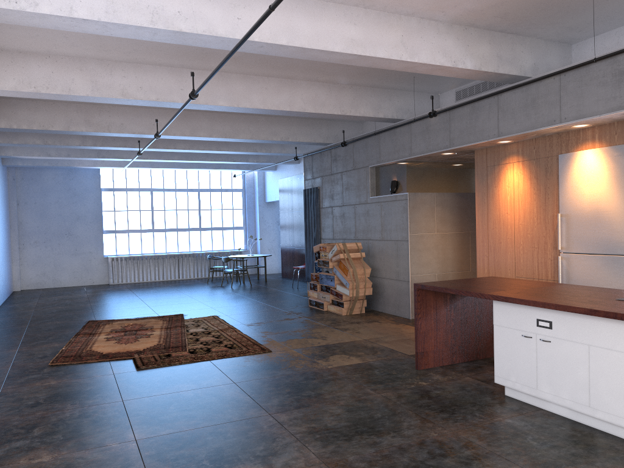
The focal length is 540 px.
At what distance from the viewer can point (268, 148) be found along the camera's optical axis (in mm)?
13318

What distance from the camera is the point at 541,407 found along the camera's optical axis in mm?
4652

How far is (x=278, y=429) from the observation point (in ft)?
14.3

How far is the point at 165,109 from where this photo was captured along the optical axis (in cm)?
1046

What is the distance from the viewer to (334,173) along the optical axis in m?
11.5

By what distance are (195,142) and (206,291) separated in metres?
3.90

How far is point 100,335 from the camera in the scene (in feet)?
27.4

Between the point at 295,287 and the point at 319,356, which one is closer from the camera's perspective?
the point at 319,356

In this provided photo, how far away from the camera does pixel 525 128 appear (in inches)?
264

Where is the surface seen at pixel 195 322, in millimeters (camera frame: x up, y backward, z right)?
(-1325, -9377, -2415)

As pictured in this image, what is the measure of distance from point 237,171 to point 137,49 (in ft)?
38.8

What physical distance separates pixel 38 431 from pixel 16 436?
161 millimetres

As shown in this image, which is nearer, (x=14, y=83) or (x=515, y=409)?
(x=515, y=409)

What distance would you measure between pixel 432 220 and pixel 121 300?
25.6ft

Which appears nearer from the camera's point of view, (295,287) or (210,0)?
(210,0)

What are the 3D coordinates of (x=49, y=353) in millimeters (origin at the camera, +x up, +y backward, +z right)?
(-1466, -7329, -3882)

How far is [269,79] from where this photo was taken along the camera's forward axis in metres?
8.41

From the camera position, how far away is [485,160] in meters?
8.06

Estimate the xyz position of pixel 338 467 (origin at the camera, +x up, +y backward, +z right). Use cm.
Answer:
(-149, -364, 3)

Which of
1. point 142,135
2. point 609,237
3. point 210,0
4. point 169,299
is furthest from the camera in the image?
point 169,299

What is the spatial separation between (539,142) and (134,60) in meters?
5.58

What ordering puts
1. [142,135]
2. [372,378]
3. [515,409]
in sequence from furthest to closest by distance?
[142,135]
[372,378]
[515,409]

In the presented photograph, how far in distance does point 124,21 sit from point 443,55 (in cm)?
352
